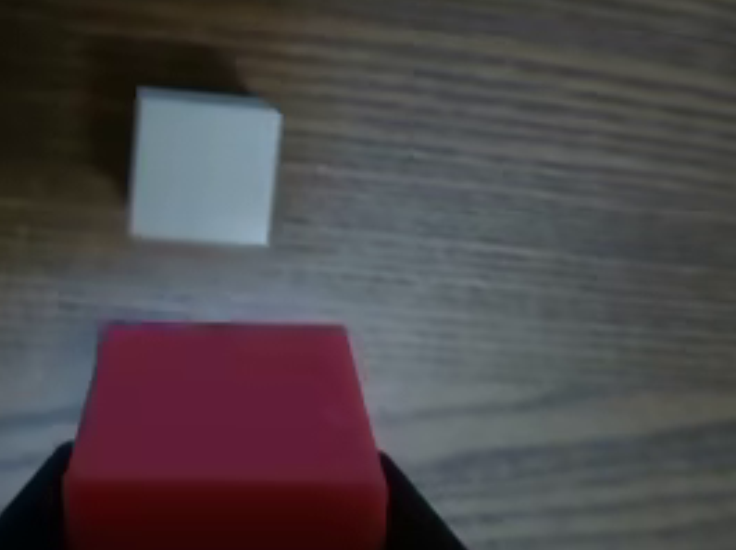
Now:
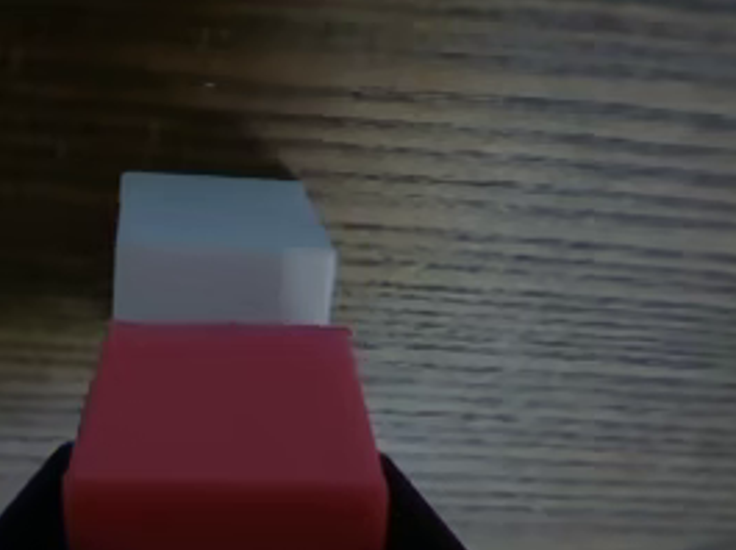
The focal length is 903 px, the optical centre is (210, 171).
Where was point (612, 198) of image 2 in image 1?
[467, 118]
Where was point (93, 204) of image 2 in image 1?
[115, 111]
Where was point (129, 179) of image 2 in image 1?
[140, 90]
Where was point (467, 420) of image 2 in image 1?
[375, 283]
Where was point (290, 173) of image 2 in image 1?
[250, 92]
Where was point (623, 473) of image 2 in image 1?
[489, 329]
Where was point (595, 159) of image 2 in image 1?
[454, 90]
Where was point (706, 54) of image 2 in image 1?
[523, 19]
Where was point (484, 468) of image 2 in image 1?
[389, 321]
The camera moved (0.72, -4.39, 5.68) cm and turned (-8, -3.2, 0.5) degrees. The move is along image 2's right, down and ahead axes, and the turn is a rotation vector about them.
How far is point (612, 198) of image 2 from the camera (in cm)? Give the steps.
In image 1: (467, 118)
Lens distortion: small
With the camera's turn undone = (467, 118) rotated by (8, 3.2, -0.5) degrees = (527, -15)
Shift in y = -15 - 198 = -213 px
Pixels from centre = -15 - 171 = -186 px
Depth = (focal length × move down - pixels from centre × move ahead) / shift = (903 × (-4.39) - (-186) × 5.68) / (-213) = (-3964.17 - (-1056.48)) / (-213) = -2907.69 / (-213) = 13.7 cm
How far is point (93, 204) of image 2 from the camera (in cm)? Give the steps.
In image 1: (115, 111)
Lens distortion: small
With the camera's turn undone = (115, 111) rotated by (8, 3.2, -0.5) degrees = (163, -17)
Shift in y = -17 - 204 = -221 px
Pixels from centre = -17 - 171 = -188 px
Depth = (focal length × move down - pixels from centre × move ahead) / shift = (903 × (-4.39) - (-188) × 5.68) / (-221) = (-3964.17 - (-1067.84)) / (-221) = -2896.33 / (-221) = 13.1 cm
